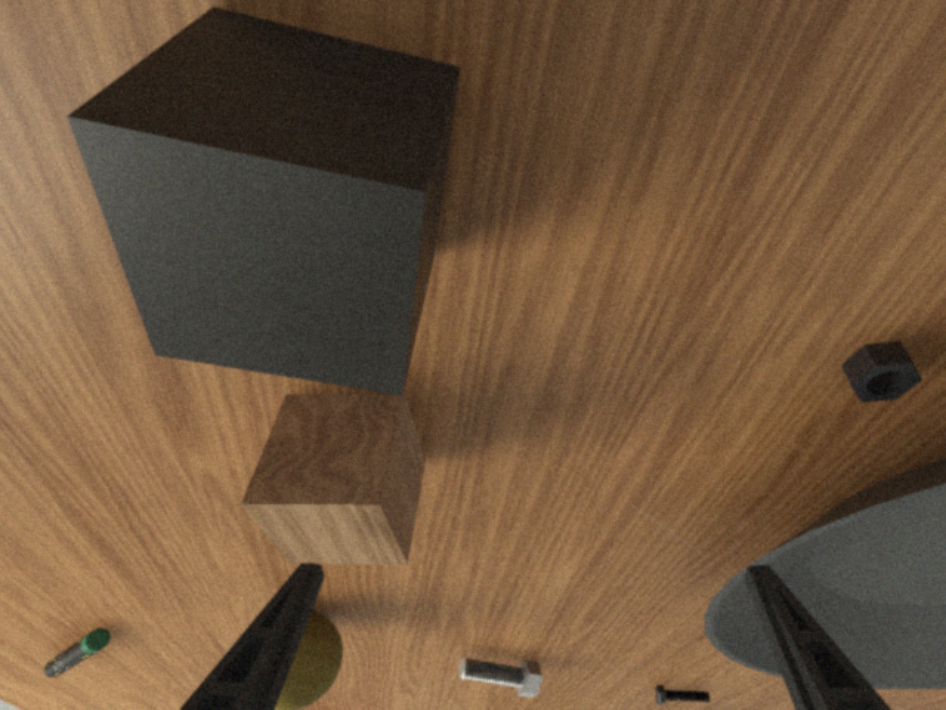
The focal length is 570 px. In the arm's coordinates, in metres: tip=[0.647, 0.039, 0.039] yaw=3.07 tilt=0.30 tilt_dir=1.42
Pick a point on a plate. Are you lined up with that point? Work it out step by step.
Plate: pixel (931, 590)
Spot straight below the gripper: (535, 432)
Offset right in the picture ≈ 0.151 m
Offset up in the picture ≈ -0.092 m
Picture right, in the arm's axes = (cos(yaw), sin(yaw)) = (cos(3.07), sin(3.07)) = (-0.997, 0.072)
Picture up, in the arm's axes = (-sin(yaw), cos(yaw)) = (-0.072, -0.997)
Move = offset right * picture right + offset up * picture up = 0.151 * (-0.997, 0.072) + (-0.092) * (-0.072, -0.997) = (-0.144, 0.103) m
Goal = tip + move = (0.647, 0.039) + (-0.144, 0.103) = (0.503, 0.142) m
Length of the move = sqrt((-0.144)^2 + 0.103^2) = 0.177 m
Lined up (within 0.02 m)? 0.177 >= 0.02, so no
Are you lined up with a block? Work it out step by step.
Block: pixel (339, 479)
Spot straight below the gripper: (535, 432)
Offset right in the picture ≈ -0.044 m
Offset up in the picture ≈ 0.016 m (as if seen from straight overhead; perspective puts the point's pixel below the landing spot)
Picture right, in the arm's axes = (cos(yaw), sin(yaw)) = (cos(3.07), sin(3.07)) = (-0.997, 0.072)
Picture up, in the arm's axes = (-sin(yaw), cos(yaw)) = (-0.072, -0.997)
Move = offset right * picture right + offset up * picture up = -0.044 * (-0.997, 0.072) + 0.016 * (-0.072, -0.997) = (0.043, -0.019) m
Goal = tip + move = (0.647, 0.039) + (0.043, -0.019) = (0.690, 0.020) m
Length of the move = sqrt(0.043^2 + (-0.019)^2) = 0.047 m
Lined up (within 0.02 m)? 0.047 >= 0.02, so no
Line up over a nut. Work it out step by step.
Nut: pixel (877, 363)
Spot straight below the gripper: (535, 432)
Offset right in the picture ≈ 0.075 m
Offset up in the picture ≈ 0.036 m
Picture right, in the arm's axes = (cos(yaw), sin(yaw)) = (cos(3.07), sin(3.07)) = (-0.997, 0.072)
Picture up, in the arm's axes = (-sin(yaw), cos(yaw)) = (-0.072, -0.997)
Move = offset right * picture right + offset up * picture up = 0.075 * (-0.997, 0.072) + 0.036 * (-0.072, -0.997) = (-0.077, -0.030) m
Goal = tip + move = (0.647, 0.039) + (-0.077, -0.030) = (0.570, 0.009) m
Length of the move = sqrt((-0.077)^2 + (-0.030)^2) = 0.083 m
Already lined up (within 0.02 m)? 0.083 >= 0.02, so no
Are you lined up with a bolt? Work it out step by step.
Bolt: pixel (504, 675)
Spot straight below the gripper: (535, 432)
Offset right in the picture ≈ -0.016 m
Offset up in the picture ≈ -0.209 m
Picture right, in the arm's axes = (cos(yaw), sin(yaw)) = (cos(3.07), sin(3.07)) = (-0.997, 0.072)
Picture up, in the arm's axes = (-sin(yaw), cos(yaw)) = (-0.072, -0.997)
Move = offset right * picture right + offset up * picture up = -0.016 * (-0.997, 0.072) + (-0.209) * (-0.072, -0.997) = (0.031, 0.207) m
Goal = tip + move = (0.647, 0.039) + (0.031, 0.207) = (0.678, 0.246) m
Length of the move = sqrt(0.031^2 + 0.207^2) = 0.209 m
Lined up (within 0.02 m)? 0.209 >= 0.02, so no
